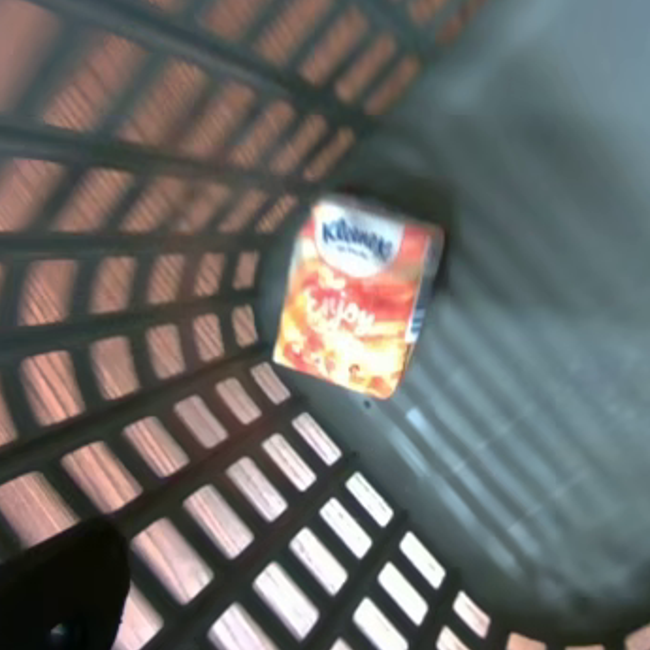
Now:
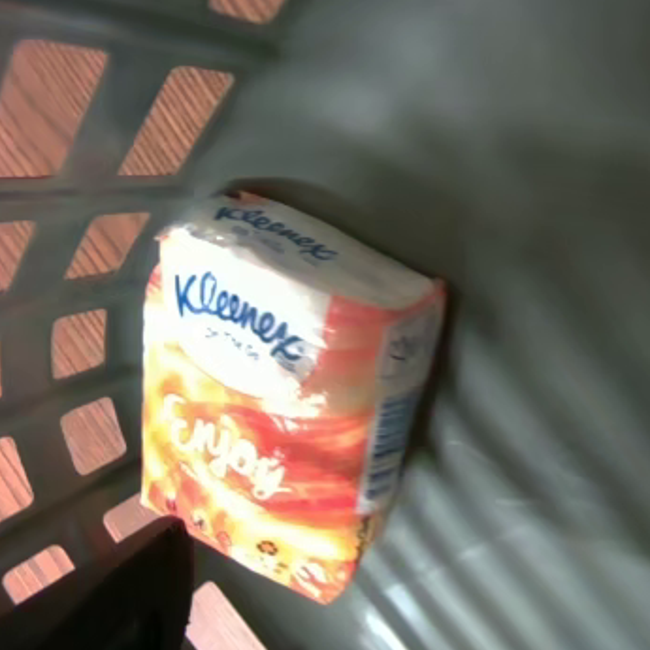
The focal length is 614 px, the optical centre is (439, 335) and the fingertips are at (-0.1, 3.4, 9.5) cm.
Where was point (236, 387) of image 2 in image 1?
[352, 274]
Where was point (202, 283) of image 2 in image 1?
[338, 224]
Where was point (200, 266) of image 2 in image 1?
[338, 215]
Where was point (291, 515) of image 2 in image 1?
[373, 343]
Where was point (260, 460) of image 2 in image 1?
[361, 312]
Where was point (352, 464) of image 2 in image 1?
[406, 310]
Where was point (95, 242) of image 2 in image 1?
[272, 210]
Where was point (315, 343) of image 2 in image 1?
[397, 245]
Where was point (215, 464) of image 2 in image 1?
[333, 320]
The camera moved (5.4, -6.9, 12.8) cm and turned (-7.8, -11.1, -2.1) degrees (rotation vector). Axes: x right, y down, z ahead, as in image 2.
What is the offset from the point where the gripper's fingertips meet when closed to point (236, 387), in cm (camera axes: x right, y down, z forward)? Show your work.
In image 1: (352, 274)
Lens distortion: small
Corrected for the turn = (352, 274) rotated by (7.8, 11.1, 2.1) degrees = (475, 187)
Parallax in x = 475 - 236 = 239 px
Pixels from centre = 475 - 439 = 36 px
Depth = (focal length * move right - pixels from centre * move ahead) / parallax = (614 * 5.4 - 36 * 12.8) / 239 = (3315.6 - 460.8) / 239 = 2854.8 / 239 = 11.9 cm
Right of the camera = (x - centre x) * depth / focal length = (236 - 439) * 11.9 / 614 = -3.9 cm
Down from the camera = (y - centre y) * depth / focal length = (387 - 335) * 11.9 / 614 = 1.0 cm
Offset = (right, down, depth) - fingertips = (-3.9, 1.0, 11.9) - (-0.1, 3.4, 9.5) = (-3.8, -2.4, 2.4) cm
Would the fingertips close on that exact spot? no
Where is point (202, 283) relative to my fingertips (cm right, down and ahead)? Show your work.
In image 1: (338, 224)
Lens distortion: small
Corrected for the turn = (338, 224) rotated by (7.8, 11.1, 2.1) degrees = (462, 135)
Parallax in x = 462 - 202 = 260 px
Pixels from centre = 462 - 439 = 23 px
Depth = (focal length * move right - pixels from centre * move ahead) / parallax = (614 * 5.4 - 23 * 12.8) / 260 = (3315.6 - 294.4) / 260 = 3021.2 / 260 = 11.6 cm
Right of the camera = (x - centre x) * depth / focal length = (202 - 439) * 11.6 / 614 = -4.5 cm
Down from the camera = (y - centre y) * depth / focal length = (283 - 335) * 11.6 / 614 = -1.0 cm
Offset = (right, down, depth) - fingertips = (-4.5, -1.0, 11.6) - (-0.1, 3.4, 9.5) = (-4.4, -4.4, 2.1) cm
Would the fingertips close on that exact spot? no
